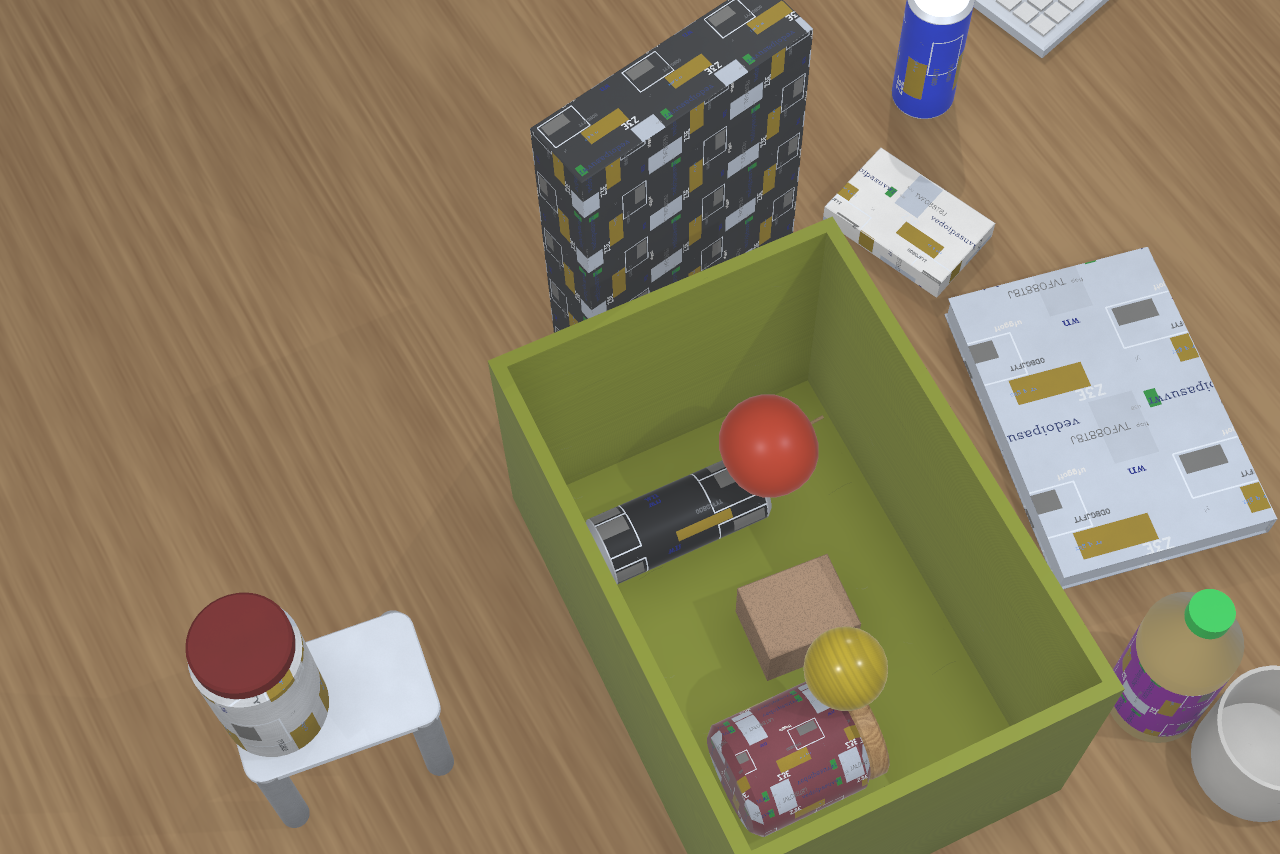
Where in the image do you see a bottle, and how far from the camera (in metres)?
(1177, 664), 1.273 metres

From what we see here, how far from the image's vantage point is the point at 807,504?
4.831 ft

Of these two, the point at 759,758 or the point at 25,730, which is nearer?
the point at 759,758

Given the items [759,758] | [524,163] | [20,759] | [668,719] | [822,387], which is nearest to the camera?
[668,719]

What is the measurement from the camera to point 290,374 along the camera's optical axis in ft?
5.034

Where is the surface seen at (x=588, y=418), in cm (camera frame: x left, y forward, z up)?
(3.8, 140.3, 0.6)

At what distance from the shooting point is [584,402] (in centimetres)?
137.9

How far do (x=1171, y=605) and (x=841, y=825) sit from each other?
11.82 inches

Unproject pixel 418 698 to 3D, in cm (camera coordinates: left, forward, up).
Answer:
(14.9, 129.3, -18.2)

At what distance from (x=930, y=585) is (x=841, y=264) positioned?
26.6cm

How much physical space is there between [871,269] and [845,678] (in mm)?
420

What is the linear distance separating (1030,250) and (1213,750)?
1.473 feet

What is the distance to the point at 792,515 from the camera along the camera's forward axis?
1469mm

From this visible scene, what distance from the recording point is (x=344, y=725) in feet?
4.219

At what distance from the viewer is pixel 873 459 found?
4.725ft

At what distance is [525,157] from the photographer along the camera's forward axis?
63.93 inches

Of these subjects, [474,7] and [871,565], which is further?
[474,7]

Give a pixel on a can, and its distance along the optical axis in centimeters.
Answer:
(674, 521), 141.3 centimeters

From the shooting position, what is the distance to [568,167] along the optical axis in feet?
4.175
